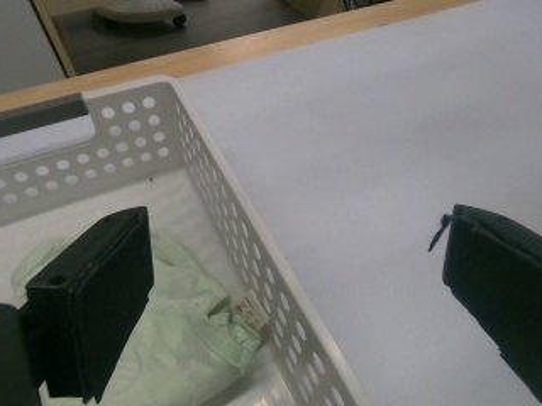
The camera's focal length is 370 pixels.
1. Find the distance between the surface at 231,110 and the camera. (in millimeters) No need to be exact. Number only.
371
2. By what amount is the surface at 166,44 deeper than the surface at 215,168, in millimeters? No need to be exact. Number only.
1432
3. Estimate the distance from the camera to the surface at 453,312. (in millimeters) No need to be exact. Number only.
238
4. Estimate the camera's range to the surface at 468,389. (in millimeters) No need to be exact. Number only.
209
5. What is the distance between the camera and the surface at 34,117, in millimeters? No need to be exact. Number only.
240
